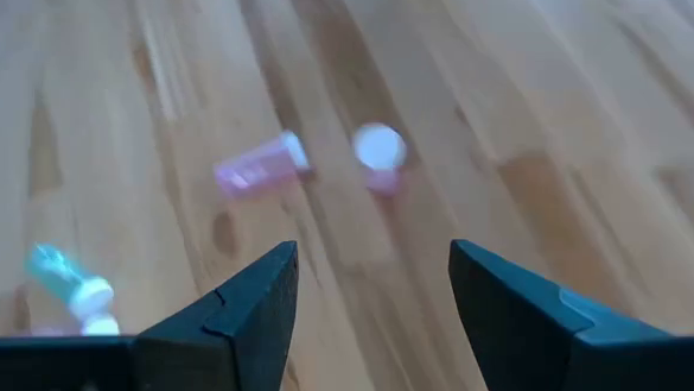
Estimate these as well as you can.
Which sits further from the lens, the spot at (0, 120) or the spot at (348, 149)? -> I think the spot at (0, 120).
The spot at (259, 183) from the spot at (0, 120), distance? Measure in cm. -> About 25 centimeters, straight-line.
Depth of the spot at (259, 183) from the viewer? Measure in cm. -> Somewhere near 28 centimeters.
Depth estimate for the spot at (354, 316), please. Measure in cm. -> Somewhere near 25 centimeters.
